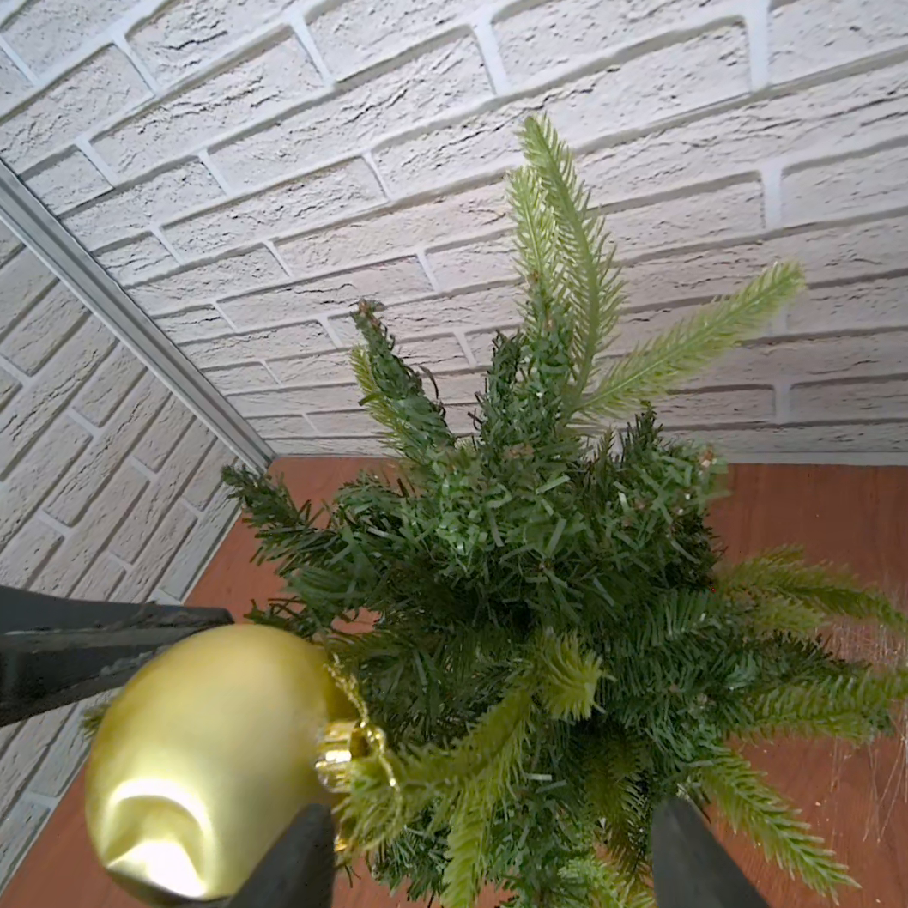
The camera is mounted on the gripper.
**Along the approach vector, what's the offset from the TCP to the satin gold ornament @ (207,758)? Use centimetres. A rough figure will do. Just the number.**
2

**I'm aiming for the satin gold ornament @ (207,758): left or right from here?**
left

